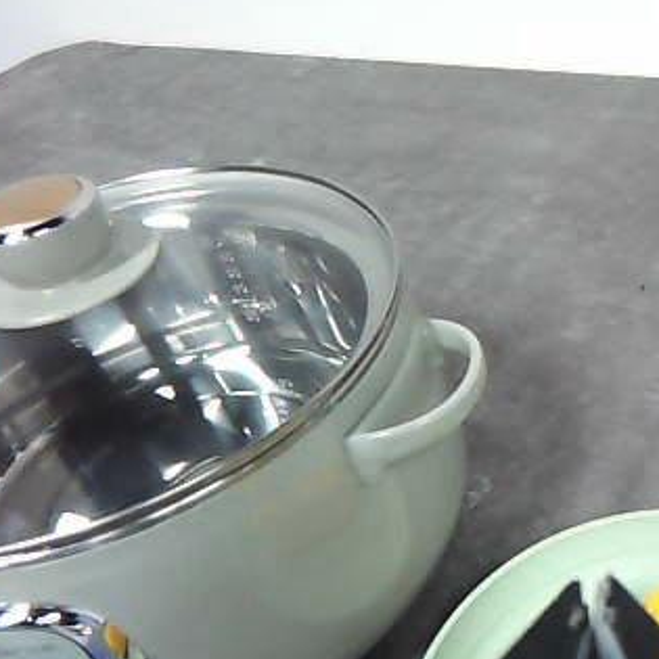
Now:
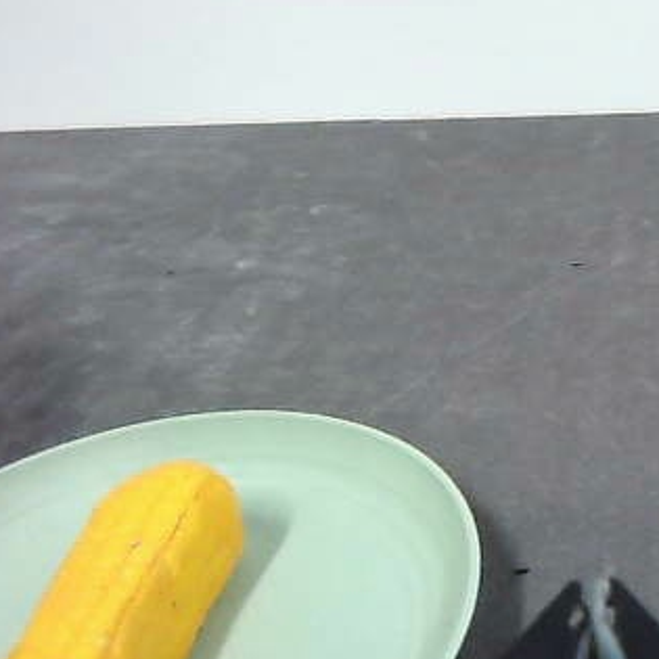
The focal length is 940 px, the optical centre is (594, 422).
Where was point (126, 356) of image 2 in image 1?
[615, 390]
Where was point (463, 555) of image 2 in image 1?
out of view
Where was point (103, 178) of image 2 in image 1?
[574, 147]
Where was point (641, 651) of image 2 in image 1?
on the gripper
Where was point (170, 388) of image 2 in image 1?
[654, 436]
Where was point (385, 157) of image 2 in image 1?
out of view
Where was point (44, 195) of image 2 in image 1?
[527, 165]
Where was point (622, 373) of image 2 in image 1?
out of view
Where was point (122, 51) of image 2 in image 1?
[594, 2]
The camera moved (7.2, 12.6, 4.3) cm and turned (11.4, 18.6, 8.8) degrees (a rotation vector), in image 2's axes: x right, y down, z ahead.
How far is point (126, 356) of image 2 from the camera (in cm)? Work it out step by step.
Match in image 1: (615, 390)
Lens distortion: small
Corrected for the turn = (615, 390) rotated by (-11.4, -18.6, -8.8) degrees = (309, 604)
Disparity in y = 604 - 356 = 248 px
Pixels from centre = 604 - 422 = 182 px
Depth = (focal length · move down - pixels from centre · move ahead) / disparity = (940 · 12.6 - 182 · 4.3) / 248 = (11844 - 782.6) / 248 = 11061.4 / 248 = 44.6 cm
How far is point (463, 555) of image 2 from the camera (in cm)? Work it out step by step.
Match in image 1: out of view, so can't triangulate
Depth ≈ 28.8 cm
